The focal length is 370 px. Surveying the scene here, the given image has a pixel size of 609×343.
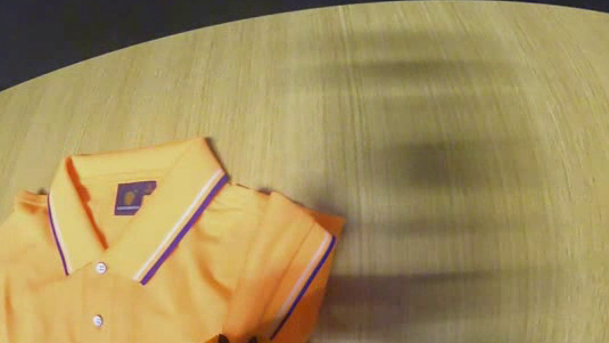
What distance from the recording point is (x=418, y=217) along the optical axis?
8.10 inches

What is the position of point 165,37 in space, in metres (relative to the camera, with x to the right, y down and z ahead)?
(-0.130, -0.153, 0.318)

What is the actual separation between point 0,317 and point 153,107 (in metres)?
0.254

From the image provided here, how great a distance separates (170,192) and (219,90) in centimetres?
10.2

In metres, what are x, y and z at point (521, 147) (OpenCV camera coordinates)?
(0.144, -0.019, 0.209)

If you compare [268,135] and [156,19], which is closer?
[268,135]

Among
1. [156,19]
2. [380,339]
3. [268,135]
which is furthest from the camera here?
[156,19]

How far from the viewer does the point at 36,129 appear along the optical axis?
312 millimetres

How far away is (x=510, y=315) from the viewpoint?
6.71 inches

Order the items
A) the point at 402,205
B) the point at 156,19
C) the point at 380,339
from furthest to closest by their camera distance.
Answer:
the point at 156,19, the point at 402,205, the point at 380,339

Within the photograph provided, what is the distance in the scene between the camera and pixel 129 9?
273mm

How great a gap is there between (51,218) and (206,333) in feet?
0.563

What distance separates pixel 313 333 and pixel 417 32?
252mm

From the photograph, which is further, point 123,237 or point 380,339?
point 123,237

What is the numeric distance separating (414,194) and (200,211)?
133mm

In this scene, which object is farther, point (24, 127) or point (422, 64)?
point (24, 127)

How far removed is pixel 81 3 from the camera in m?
0.254

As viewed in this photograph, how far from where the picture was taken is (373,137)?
23.2 cm

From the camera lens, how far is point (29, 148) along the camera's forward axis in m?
0.303

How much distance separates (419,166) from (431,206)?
29mm

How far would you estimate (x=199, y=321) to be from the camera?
18.9cm

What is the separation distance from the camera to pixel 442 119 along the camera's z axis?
0.748ft

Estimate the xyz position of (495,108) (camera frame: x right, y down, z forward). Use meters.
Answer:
(0.133, -0.049, 0.223)
